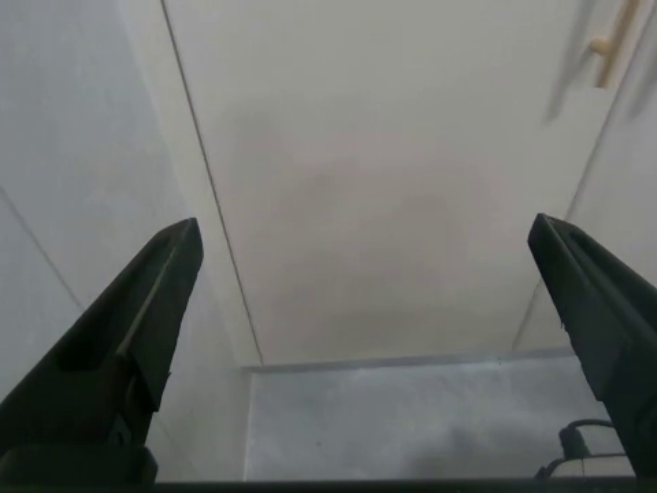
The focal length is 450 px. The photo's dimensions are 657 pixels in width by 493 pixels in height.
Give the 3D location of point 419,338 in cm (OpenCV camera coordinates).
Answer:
(13.5, 13.8, 66.2)

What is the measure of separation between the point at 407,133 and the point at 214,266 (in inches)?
10.77

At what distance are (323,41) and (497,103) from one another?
0.565 ft

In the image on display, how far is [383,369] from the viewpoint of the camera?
0.760m

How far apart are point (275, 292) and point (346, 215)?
0.148 metres

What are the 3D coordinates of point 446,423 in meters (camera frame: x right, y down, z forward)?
(0.188, 0.281, 0.699)

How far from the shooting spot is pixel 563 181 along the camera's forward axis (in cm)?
48.0

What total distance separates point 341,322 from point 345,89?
0.329 meters

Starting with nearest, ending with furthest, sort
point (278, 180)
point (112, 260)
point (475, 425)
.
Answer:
point (112, 260)
point (278, 180)
point (475, 425)

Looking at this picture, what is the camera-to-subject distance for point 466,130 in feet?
1.429

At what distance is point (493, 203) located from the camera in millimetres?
497

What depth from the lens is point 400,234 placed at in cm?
52.1

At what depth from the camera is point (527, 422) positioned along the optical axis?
27.87 inches

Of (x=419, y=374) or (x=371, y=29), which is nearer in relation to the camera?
(x=371, y=29)

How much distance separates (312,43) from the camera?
1.230 feet

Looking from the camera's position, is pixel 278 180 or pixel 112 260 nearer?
pixel 112 260

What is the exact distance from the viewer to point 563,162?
1.522 feet

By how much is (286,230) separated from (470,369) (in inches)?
17.54

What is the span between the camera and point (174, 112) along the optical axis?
1.339ft

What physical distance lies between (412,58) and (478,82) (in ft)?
0.219

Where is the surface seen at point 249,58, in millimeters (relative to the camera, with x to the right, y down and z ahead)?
(-67, -160, 382)

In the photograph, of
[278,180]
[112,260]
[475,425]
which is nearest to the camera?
[112,260]
